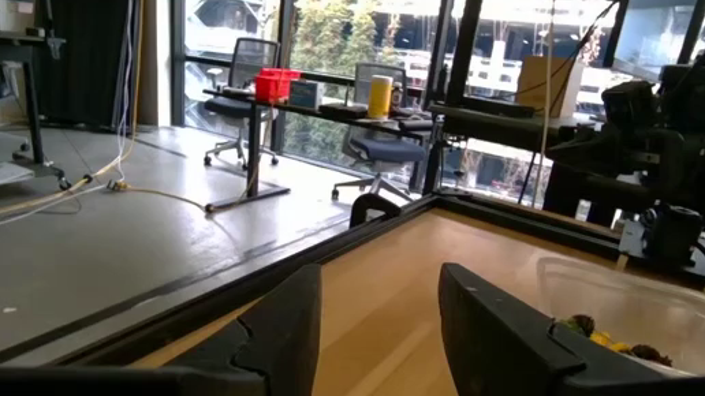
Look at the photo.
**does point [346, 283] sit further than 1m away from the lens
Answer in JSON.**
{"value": false}

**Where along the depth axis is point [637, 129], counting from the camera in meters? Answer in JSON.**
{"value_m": 0.53}

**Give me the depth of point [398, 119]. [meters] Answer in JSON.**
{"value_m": 2.16}

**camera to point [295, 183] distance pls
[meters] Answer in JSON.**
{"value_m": 3.50}

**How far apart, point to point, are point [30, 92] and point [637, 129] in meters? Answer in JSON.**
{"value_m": 3.37}

